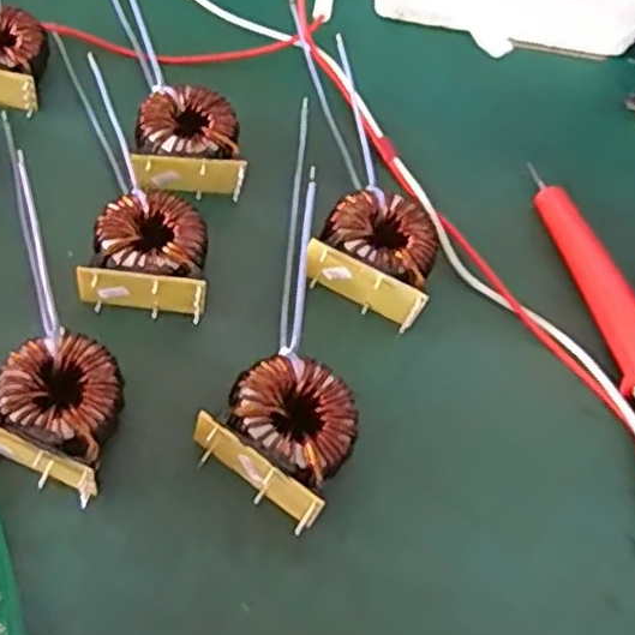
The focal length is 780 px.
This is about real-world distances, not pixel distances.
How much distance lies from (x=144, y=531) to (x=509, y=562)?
195mm

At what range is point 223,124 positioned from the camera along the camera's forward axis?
20.50 inches

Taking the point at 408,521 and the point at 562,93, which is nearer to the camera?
the point at 408,521

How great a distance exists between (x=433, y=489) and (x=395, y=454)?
27mm

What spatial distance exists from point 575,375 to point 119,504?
0.919 feet

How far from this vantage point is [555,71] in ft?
2.181

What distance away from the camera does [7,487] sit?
414mm

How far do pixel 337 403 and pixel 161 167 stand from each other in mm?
189

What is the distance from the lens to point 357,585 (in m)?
0.445

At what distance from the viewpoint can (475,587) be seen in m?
0.460

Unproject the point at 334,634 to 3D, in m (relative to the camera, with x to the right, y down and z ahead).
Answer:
(0.003, 0.156, 0.432)

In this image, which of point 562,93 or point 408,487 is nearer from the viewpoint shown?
point 408,487

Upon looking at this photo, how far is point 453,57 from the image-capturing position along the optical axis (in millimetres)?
650

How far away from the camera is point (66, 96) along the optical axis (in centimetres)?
55.6

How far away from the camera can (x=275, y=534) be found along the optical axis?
443mm

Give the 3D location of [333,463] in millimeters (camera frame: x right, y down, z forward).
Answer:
(4, 74, 437)

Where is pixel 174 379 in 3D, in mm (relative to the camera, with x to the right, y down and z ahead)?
(-88, 36, 470)

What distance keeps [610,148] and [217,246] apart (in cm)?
31.2

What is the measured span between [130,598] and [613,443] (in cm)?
28.3

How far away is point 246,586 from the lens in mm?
429
